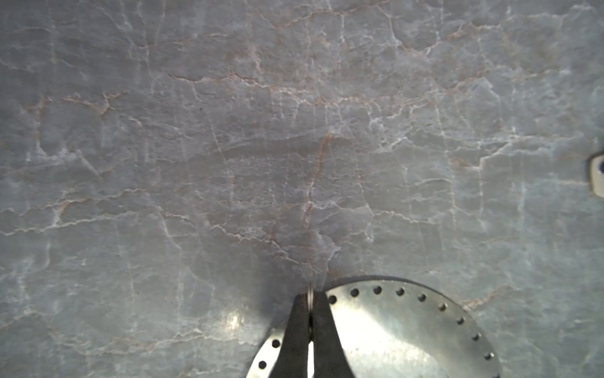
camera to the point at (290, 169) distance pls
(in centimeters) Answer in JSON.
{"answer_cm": 10.7}
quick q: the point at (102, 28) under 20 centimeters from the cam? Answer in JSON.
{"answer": true}
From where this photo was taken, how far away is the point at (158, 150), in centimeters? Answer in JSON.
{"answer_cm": 10.7}
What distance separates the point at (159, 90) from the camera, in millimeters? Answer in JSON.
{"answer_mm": 106}
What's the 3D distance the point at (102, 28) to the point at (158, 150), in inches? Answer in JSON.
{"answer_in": 2.5}
